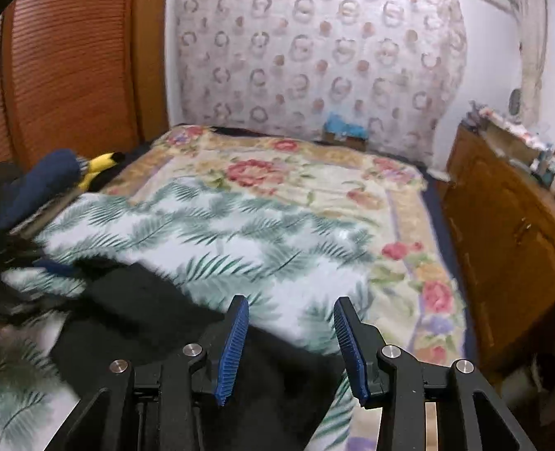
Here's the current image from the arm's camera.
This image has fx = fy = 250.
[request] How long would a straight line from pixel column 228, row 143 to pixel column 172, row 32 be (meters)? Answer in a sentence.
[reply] It comes to 1.42 m.
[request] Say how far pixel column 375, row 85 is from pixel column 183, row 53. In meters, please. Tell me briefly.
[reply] 1.58 m or so.
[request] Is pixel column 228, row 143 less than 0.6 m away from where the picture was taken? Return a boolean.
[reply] False
